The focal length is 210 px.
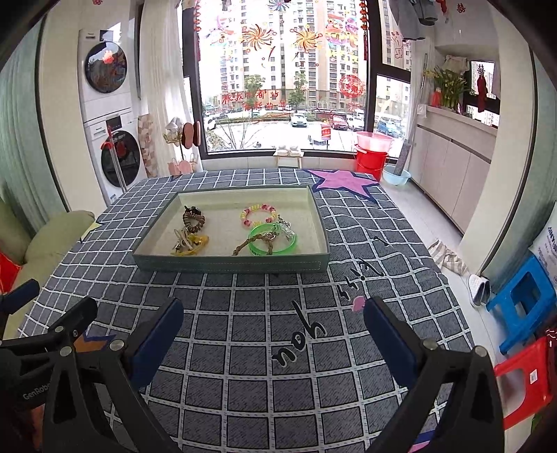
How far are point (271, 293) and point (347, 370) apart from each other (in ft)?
0.44

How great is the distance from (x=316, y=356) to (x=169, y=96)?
231.6 cm

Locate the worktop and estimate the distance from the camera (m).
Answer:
(244, 348), 0.206 m

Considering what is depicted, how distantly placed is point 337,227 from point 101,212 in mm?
1316

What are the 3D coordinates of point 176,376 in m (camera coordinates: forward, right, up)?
(0.174, -0.101, -0.145)

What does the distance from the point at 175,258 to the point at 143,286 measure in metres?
0.07

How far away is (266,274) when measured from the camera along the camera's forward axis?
291mm

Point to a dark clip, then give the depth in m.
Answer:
[193, 219], 0.381 m

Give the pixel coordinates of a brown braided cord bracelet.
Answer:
(245, 245)

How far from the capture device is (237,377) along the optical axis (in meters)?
0.18

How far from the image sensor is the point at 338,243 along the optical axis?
0.34m

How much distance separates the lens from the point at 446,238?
3.902ft

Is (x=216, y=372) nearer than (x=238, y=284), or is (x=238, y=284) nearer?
(x=216, y=372)

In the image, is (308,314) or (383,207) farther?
(383,207)

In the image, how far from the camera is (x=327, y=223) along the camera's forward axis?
1.248ft

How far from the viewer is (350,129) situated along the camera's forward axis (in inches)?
75.05

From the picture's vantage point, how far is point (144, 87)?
1469 mm

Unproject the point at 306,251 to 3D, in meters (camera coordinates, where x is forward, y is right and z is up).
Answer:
(0.325, 0.051, -0.020)

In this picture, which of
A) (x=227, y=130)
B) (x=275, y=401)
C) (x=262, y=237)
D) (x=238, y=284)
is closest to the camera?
(x=275, y=401)

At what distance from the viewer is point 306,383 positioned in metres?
0.17
